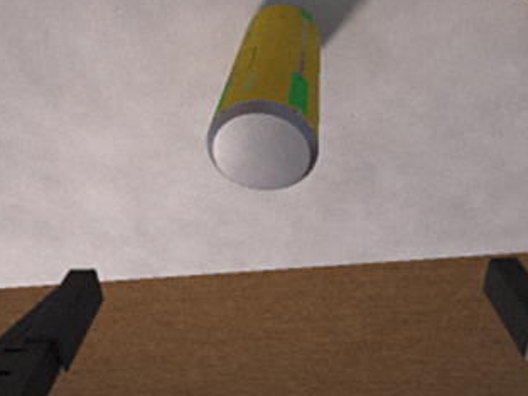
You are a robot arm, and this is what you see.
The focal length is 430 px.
Sideways move to line up with the can at 270,103, please. I need it in metres. Digits only. Use signs: + is right. -0.006
I need the approach-axis distance from the fingertips to the can at 270,103. I need it in metres. Digits only. 0.106
Tell me whether the surface at 383,59 is left or right of the end effector. right
On which side, left or right, of the fingers is the surface at 463,162? right
Would a 0.1 m advance of the TCP along its approach vector fall short of the surface at 383,59? (Y/N) Y
Along the tool's pointing axis, how far past the tip is the surface at 463,162 (metres)? Digits only. 0.249
